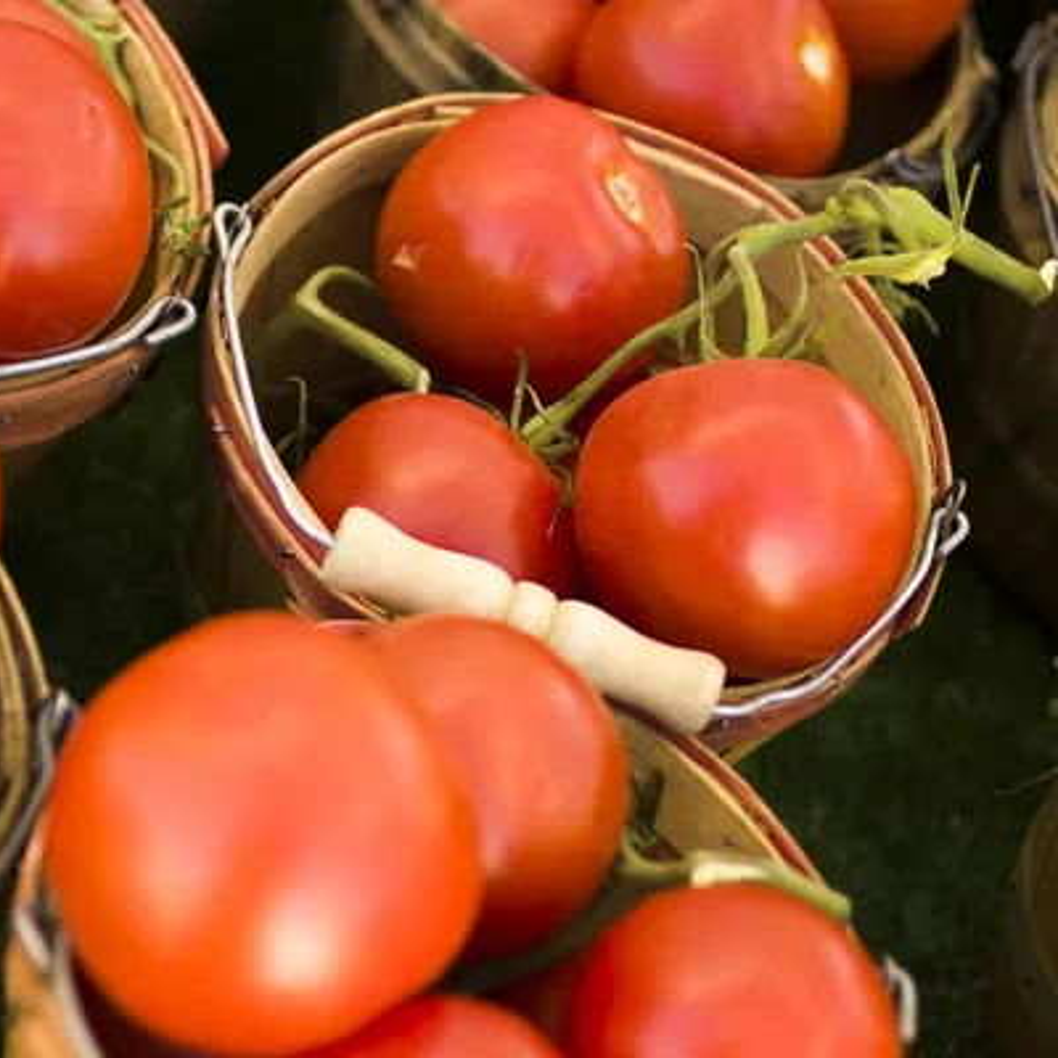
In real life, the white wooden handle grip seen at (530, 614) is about 81 millimetres long.
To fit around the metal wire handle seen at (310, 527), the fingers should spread 160 millimetres.
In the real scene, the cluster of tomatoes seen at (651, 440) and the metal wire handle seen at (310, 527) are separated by 76 millimetres, point to point.
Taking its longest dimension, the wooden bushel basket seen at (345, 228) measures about 180 millimetres.
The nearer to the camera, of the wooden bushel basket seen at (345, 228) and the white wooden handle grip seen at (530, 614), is the white wooden handle grip.
